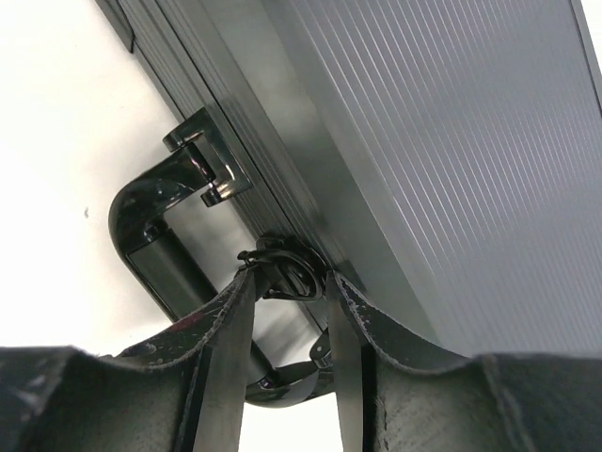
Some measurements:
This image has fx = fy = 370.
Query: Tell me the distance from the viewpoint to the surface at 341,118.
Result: 120 mm
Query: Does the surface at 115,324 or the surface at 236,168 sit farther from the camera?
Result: The surface at 115,324
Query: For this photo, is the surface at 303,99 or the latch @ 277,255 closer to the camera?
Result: The surface at 303,99
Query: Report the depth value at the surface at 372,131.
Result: 127 mm
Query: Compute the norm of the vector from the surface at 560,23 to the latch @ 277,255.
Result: 187 mm
